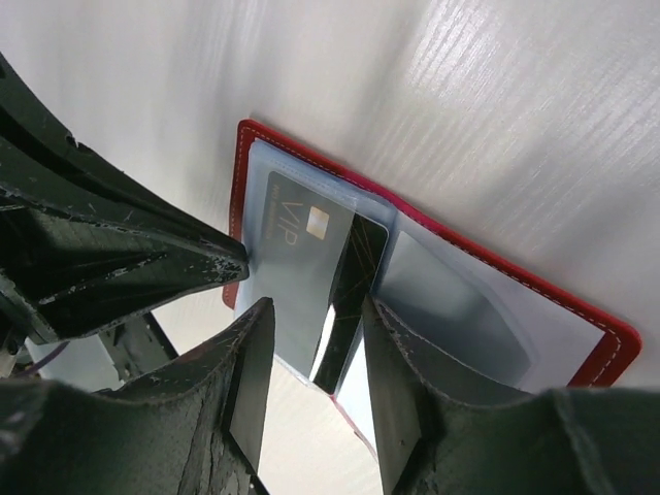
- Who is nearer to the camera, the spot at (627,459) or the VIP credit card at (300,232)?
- the spot at (627,459)
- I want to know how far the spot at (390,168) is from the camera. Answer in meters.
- 0.136 meters
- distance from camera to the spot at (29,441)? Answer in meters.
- 0.031 meters
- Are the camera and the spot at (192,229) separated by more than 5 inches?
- yes
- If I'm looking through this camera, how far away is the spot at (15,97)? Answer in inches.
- 5.3 inches
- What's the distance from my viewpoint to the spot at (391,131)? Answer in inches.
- 5.2 inches
